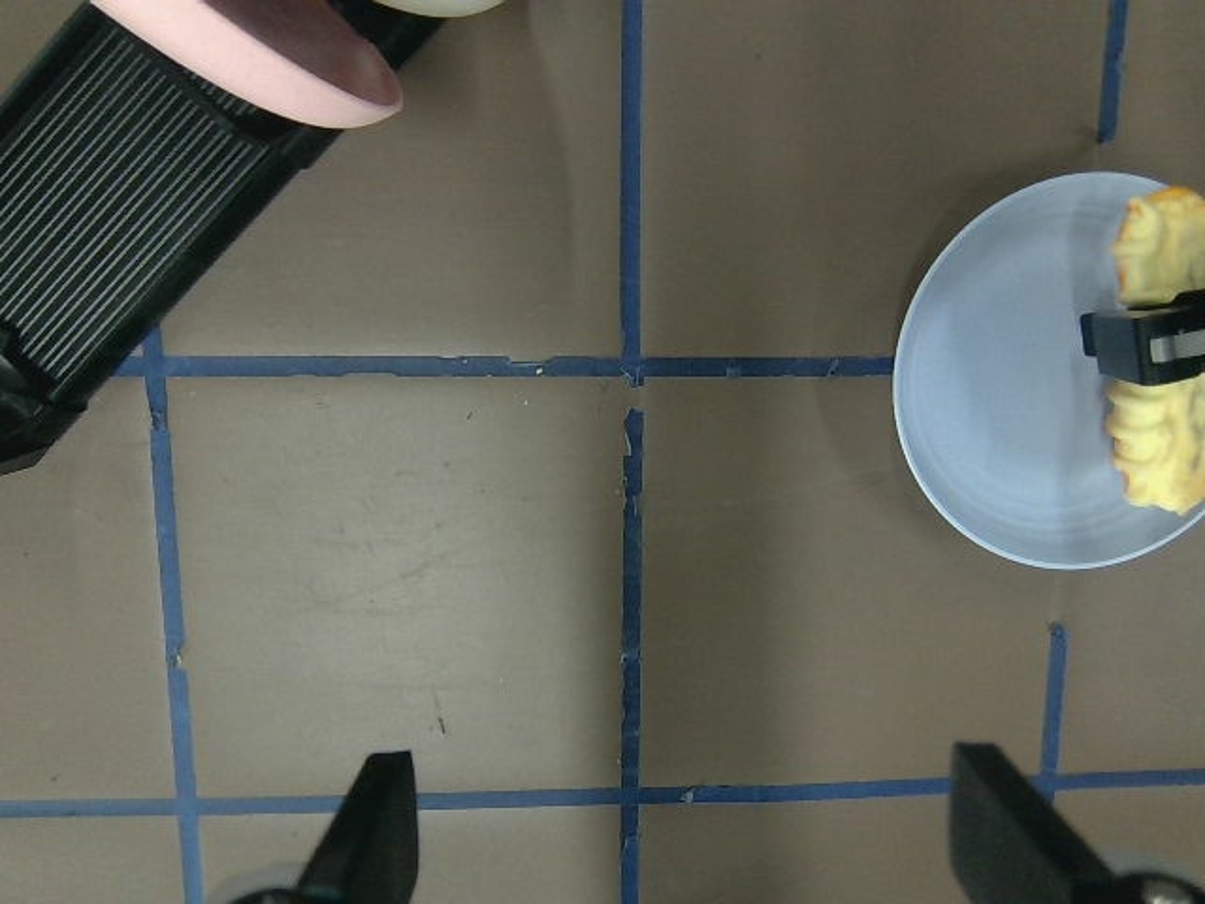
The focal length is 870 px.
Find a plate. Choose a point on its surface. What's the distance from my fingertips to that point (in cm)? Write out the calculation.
Where the fingertips would meet: pixel (675, 768), depth ≈ 16.0 cm
Plate: pixel (998, 390), depth ≈ 46.3 cm
Ahead = object depth - fingertip depth = 46.3 - 16.0 = 30.3 cm
Right of the fingertips ≈ 19.5 cm
Down from the fingertips ≈ -9.2 cm
Straight-line distance = √(ahead² + right² + down²) = √(30.3² + 19.5² + (-9.2)²) = 37.2 cm
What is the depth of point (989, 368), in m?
0.461
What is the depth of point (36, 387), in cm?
41.6
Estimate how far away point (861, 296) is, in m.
0.454
